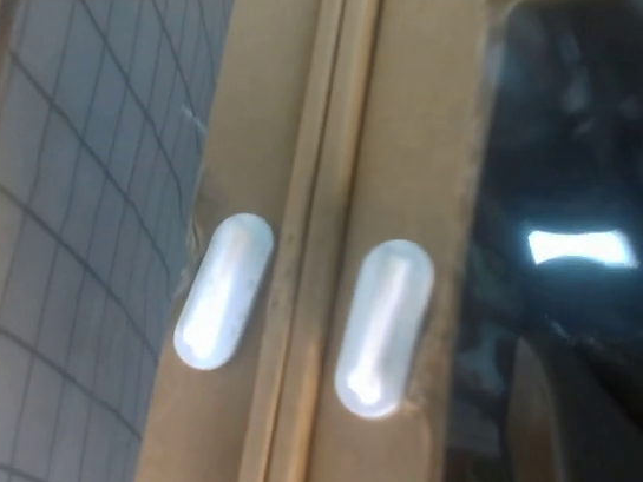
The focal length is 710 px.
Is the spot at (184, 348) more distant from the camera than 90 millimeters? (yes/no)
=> yes
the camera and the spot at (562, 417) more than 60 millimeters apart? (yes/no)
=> yes
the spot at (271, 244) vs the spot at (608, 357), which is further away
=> The spot at (271, 244), by depth.
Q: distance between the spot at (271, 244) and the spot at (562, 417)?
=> Just about 102 millimeters.
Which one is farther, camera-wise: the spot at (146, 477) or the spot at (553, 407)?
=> That's the spot at (146, 477).
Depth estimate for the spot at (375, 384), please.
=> Roughly 152 millimeters.
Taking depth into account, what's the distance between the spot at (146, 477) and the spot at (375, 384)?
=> Straight line: 63 millimeters.
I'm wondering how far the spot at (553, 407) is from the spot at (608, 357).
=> My estimate is 20 millimeters.
